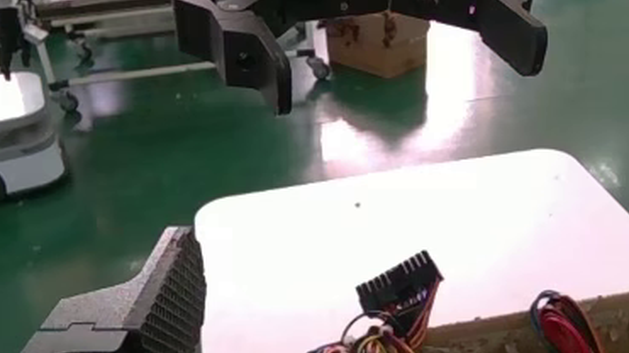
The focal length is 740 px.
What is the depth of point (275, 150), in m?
2.625
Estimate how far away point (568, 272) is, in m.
0.888
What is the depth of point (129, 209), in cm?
232.3
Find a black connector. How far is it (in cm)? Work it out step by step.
Position in the image: (389, 292)
Edges: (361, 307), (436, 267)
Span in the image = sqrt((436 - 361)**2 + (307 - 267)**2) = 85 px
Real span ~ 5.0 cm
Distance from the camera = focal length * real span / span in the image = 740 * 5.0 / 85 = 43.5 cm
